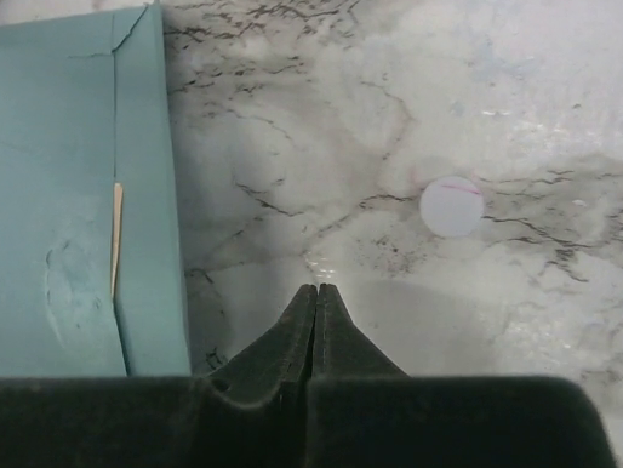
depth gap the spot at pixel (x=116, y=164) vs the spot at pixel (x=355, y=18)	30 mm.
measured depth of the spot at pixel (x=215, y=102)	181 mm.
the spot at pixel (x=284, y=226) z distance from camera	181 mm.
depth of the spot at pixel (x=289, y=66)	173 mm.
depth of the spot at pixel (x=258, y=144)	179 mm.
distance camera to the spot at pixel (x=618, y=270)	153 mm.
